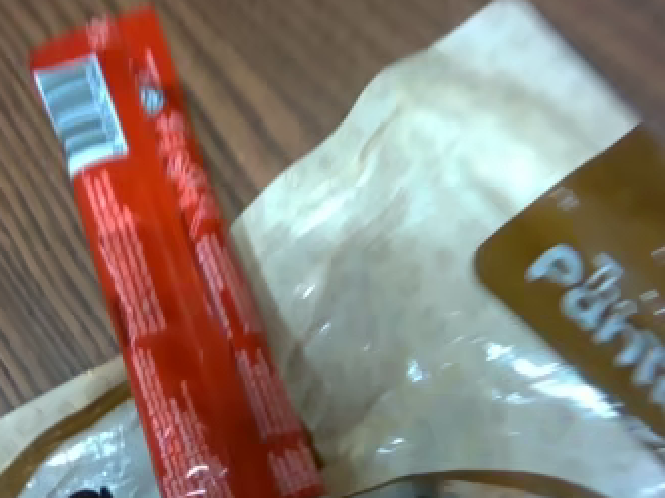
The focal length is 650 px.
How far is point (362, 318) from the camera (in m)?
0.127
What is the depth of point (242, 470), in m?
0.113
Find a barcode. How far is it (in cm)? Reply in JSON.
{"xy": [77, 103], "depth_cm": 15.0}
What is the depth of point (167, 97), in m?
0.151
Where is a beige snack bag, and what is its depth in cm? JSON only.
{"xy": [573, 362], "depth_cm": 11.8}
